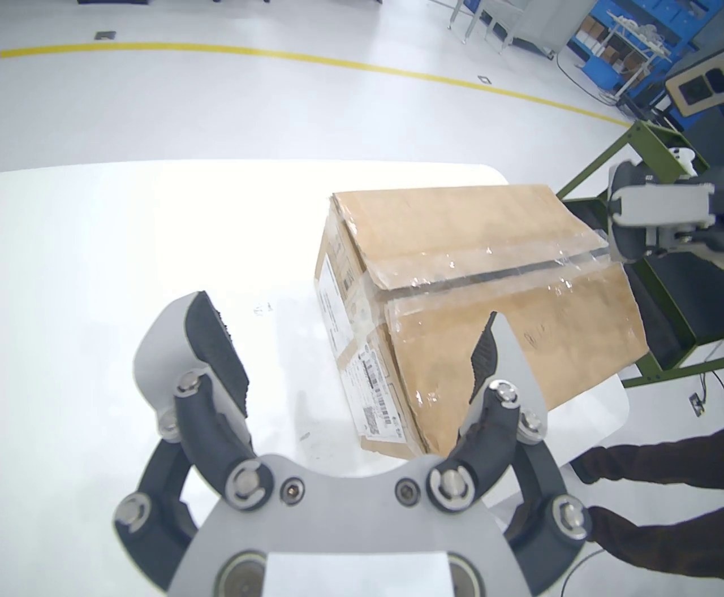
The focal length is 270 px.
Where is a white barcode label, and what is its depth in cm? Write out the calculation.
Pixel: (375, 415)
Endpoints: (354, 355), (384, 441)
Size in the image = √((384 − 354)² + (441 − 355)²) = 91 px
Actual size ≈ 8.3 cm
Distance = focal length × actual size / size in the image = 270 × 8.3 / 91 = 24.6 cm
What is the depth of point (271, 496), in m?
0.060
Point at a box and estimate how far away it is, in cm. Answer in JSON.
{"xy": [413, 272], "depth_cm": 21.8}
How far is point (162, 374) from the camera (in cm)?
8.4
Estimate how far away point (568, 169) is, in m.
2.106
